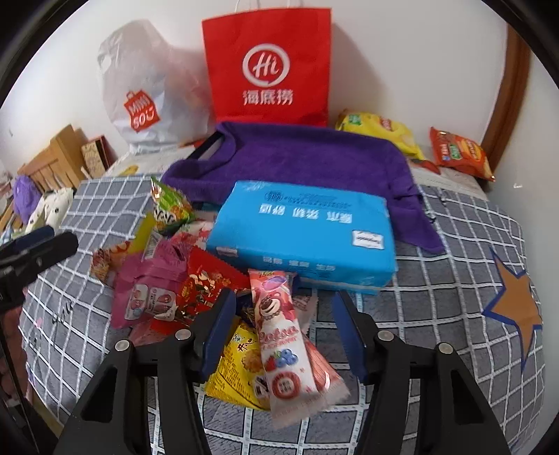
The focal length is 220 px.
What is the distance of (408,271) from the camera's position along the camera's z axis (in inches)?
8.15

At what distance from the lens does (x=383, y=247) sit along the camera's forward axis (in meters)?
0.16

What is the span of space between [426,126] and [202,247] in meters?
0.55

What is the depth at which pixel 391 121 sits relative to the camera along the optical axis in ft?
1.25

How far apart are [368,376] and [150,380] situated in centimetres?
18.2

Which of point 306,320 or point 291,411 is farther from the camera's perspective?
point 306,320

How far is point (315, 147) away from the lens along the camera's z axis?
0.37 m

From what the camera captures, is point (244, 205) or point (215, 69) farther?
point (215, 69)

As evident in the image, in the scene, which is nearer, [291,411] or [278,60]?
[291,411]

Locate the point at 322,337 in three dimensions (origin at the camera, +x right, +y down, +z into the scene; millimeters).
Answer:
(32, 85, 170)

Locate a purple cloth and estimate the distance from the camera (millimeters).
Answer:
[307,158], 343 millimeters

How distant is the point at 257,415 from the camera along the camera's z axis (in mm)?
122

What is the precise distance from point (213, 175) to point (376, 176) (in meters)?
0.25

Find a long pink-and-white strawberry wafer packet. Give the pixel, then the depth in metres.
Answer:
(283, 336), 0.101 metres

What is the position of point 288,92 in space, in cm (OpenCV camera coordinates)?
(0.6, -26.0, 32.3)

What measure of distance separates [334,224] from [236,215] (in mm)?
82

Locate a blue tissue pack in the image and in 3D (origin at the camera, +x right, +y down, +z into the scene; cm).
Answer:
[304, 231], at (1.6, -0.5, 16.9)

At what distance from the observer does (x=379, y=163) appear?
12.96 inches

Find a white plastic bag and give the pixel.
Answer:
[147,95]

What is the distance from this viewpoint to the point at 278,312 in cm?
11.6

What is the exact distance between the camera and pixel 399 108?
38.3 cm

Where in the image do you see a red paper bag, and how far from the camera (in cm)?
[269,67], 28.8 cm
